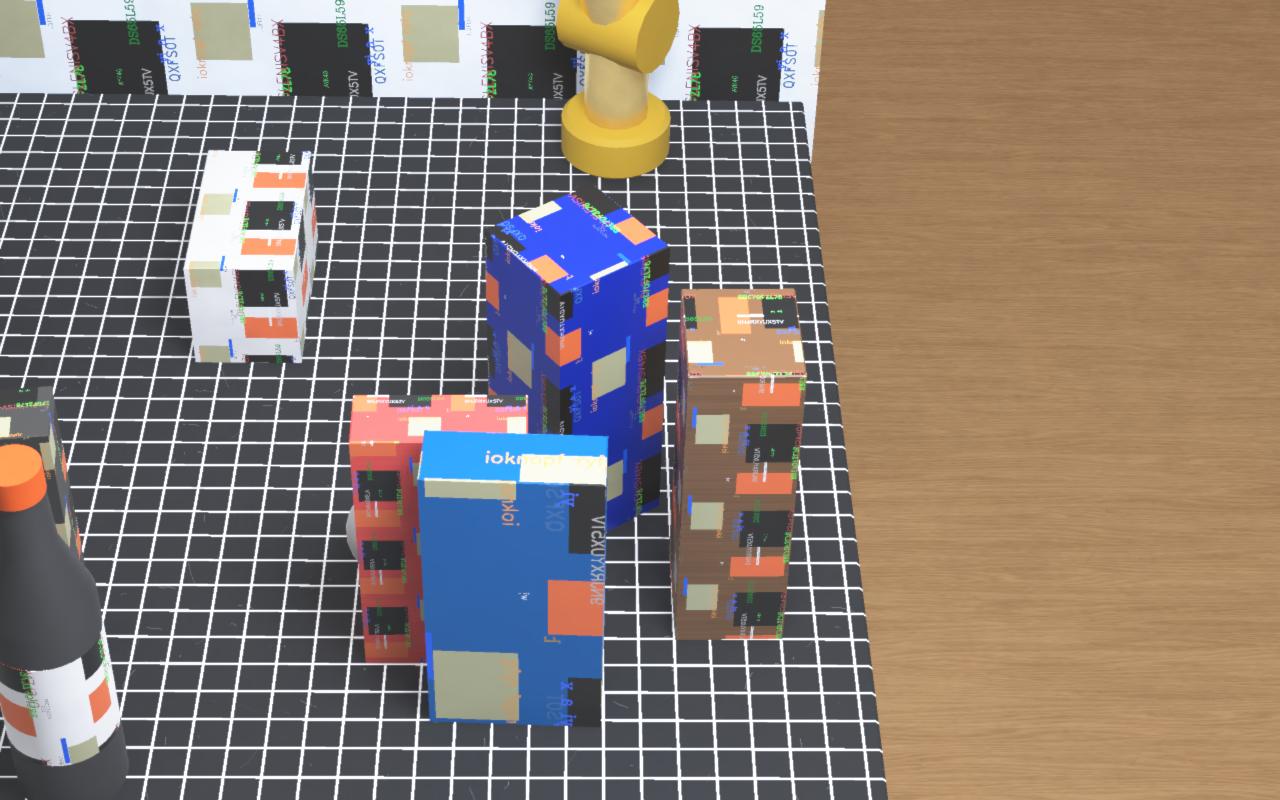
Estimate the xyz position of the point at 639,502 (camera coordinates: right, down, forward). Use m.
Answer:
(0.000, 0.063, 1.457)

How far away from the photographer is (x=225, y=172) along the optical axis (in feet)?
5.212

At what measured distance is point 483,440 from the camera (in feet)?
4.045

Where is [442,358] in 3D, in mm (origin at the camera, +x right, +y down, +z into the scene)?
(-132, -28, 1573)

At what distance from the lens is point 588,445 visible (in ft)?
4.042

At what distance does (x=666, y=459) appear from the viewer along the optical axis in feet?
4.935

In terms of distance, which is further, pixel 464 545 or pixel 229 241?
pixel 229 241

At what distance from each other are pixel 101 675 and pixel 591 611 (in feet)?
0.855

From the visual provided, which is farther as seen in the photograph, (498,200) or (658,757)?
(498,200)

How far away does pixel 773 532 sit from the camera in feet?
4.363

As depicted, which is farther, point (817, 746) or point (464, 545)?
point (817, 746)

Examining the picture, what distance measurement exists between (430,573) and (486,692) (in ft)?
0.321

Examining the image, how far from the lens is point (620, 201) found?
1709 mm

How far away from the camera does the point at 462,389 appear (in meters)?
1.550

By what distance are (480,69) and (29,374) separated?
1.428 feet

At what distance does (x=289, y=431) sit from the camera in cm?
151.5

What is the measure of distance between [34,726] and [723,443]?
1.294 ft

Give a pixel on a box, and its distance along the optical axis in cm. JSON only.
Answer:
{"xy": [584, 333], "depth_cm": 133.2}
